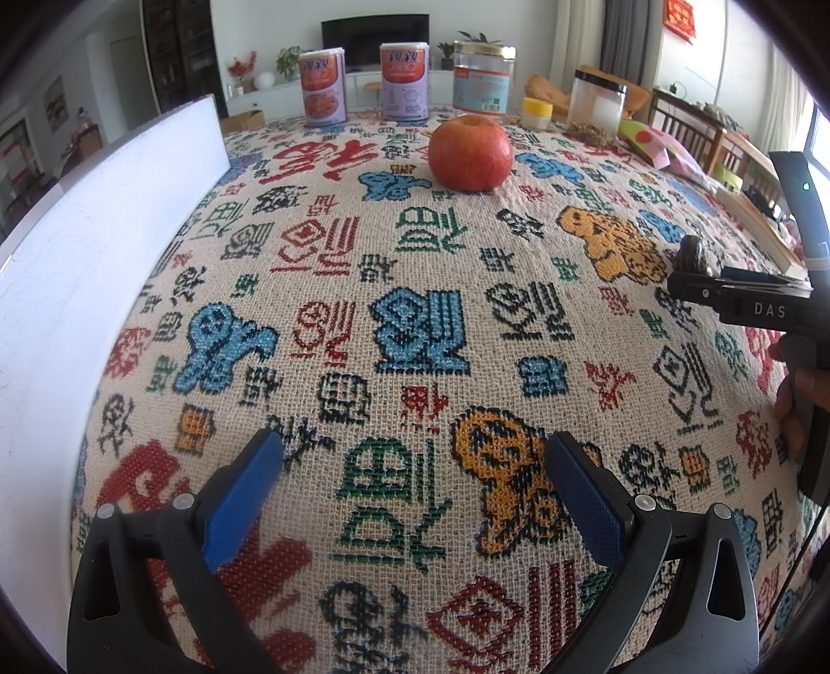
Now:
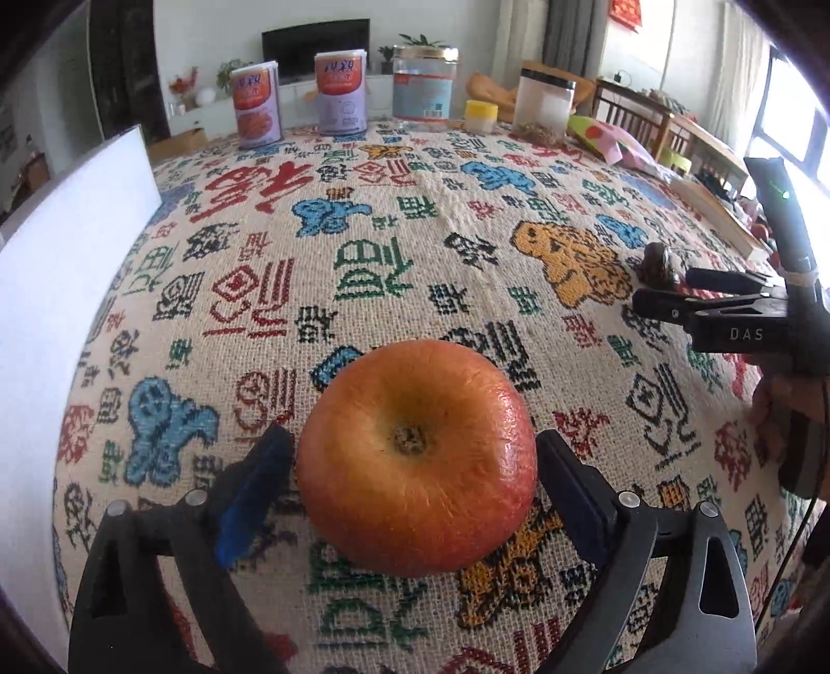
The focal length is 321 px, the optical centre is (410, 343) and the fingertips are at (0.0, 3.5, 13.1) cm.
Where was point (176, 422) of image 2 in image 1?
[235, 339]
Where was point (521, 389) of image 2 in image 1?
[556, 338]
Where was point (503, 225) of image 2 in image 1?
[551, 208]
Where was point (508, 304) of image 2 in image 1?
[549, 270]
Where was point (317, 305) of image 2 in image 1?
[379, 254]
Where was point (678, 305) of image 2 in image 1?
[708, 285]
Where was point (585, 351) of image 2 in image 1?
[617, 318]
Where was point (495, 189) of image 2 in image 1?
[545, 178]
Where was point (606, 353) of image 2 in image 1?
[637, 323]
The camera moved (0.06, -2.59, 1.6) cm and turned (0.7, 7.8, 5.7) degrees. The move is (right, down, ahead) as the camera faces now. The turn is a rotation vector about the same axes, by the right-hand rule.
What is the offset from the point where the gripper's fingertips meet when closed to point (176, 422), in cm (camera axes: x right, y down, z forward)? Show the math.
Same point in image 1: (235, 339)
Lens distortion: too large to triangulate
Estimated depth ≈ 11.2 cm
Right of the camera ≈ -10.5 cm
Down from the camera ≈ 3.5 cm
From the fingertips = (right, down, depth) − fingertips = (-10.5, 3.5, 11.2) − (0.0, 3.5, 13.1) = (-10.5, 0.0, -1.9) cm
Is that point where the fingertips would close? no
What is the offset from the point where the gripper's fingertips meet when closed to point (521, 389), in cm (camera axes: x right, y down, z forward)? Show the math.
Same point in image 1: (556, 338)
Lens distortion: small
Without the rotation = (556, 338) rotated by (-0.7, -7.8, -5.7) degrees = (505, 330)
Shift in y = 330 − 389 = -59 px
Pixels from centre = 330 − 343 = -13 px
Depth = (focal length × move down − pixels from centre × move ahead) ÷ shift = (321 × (-2.59) − (-13) × 1.6) ÷ (-59) = (-831.39 − (-20.8)) ÷ (-59) = -810.59 ÷ (-59) = 13.7 cm
Right of the camera ≈ 5.0 cm
Down from the camera ≈ 2.1 cm
From the fingertips = (right, down, depth) − fingertips = (5.0, 2.1, 13.7) − (0.0, 3.5, 13.1) = (5.0, -1.4, 0.6) cm
Is that point where the fingertips would close? maybe
